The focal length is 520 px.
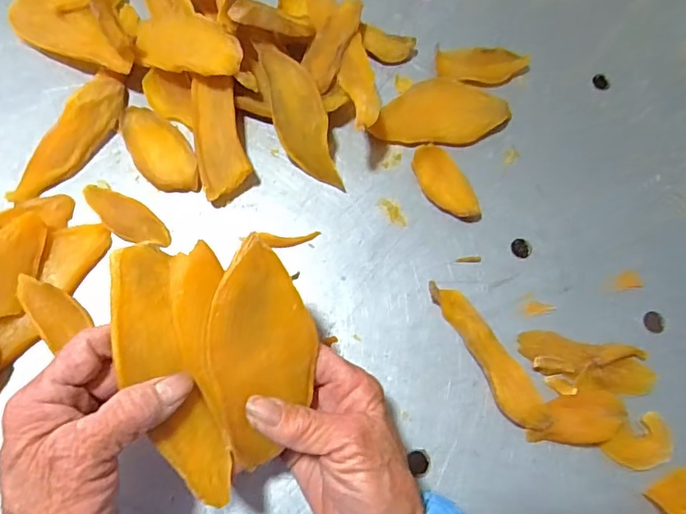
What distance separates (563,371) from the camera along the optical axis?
0.358 meters

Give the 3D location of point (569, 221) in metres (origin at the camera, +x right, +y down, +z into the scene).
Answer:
(0.170, -0.027, 0.399)

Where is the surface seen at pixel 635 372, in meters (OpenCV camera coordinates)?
(0.198, 0.078, 0.361)

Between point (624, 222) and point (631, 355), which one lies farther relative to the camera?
point (624, 222)

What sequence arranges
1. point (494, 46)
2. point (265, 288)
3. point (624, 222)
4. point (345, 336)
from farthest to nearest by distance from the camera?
point (494, 46)
point (624, 222)
point (345, 336)
point (265, 288)

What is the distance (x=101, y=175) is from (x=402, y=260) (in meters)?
0.233

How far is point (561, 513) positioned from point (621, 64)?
35.7cm

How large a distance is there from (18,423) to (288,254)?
0.637 feet

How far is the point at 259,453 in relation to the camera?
0.281 m

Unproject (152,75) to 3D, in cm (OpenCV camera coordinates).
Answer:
(-14.6, -13.9, 39.2)

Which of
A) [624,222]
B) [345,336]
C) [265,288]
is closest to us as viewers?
[265,288]

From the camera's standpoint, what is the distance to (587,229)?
40.0 centimetres

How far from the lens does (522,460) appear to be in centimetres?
34.7

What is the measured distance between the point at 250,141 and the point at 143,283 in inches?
7.00

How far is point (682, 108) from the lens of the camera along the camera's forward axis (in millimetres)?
438

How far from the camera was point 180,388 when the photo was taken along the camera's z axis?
0.258m

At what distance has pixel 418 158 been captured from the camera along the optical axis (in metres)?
0.400

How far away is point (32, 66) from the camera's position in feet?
1.343

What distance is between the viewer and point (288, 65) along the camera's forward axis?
37.6 cm

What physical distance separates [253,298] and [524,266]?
21.5cm

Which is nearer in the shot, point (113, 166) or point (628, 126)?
point (113, 166)

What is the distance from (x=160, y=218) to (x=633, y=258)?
34.9 cm

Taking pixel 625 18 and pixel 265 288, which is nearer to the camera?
pixel 265 288
